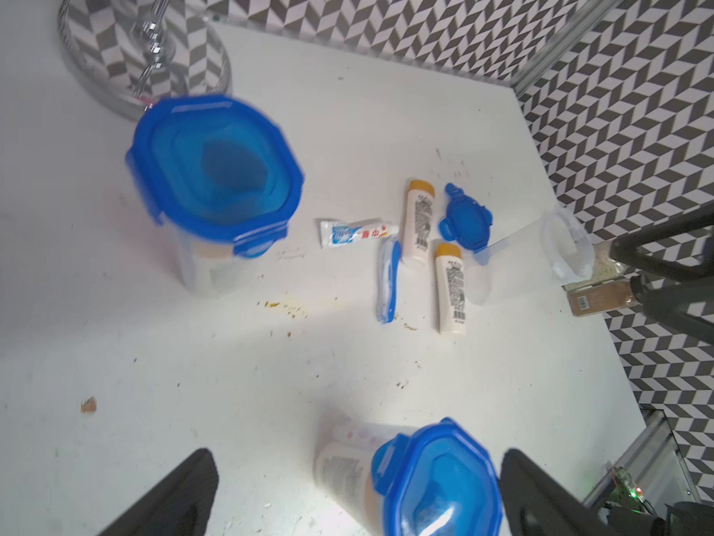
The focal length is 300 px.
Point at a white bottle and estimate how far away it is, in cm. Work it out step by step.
Location: (421, 190)
Edge pixels: (413, 265), (423, 180)
Span in pixels = sqrt((423 - 413)^2 + (265 - 180)^2) = 86 px
Real span: about 12.0 cm
Distance from the camera = focal length * real span / span in pixels = 300 * 12.0 / 86 = 41.9 cm
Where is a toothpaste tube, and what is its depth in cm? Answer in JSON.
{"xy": [340, 233], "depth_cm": 35.9}
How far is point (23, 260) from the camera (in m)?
0.230
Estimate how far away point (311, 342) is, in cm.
31.5
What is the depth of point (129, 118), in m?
0.293
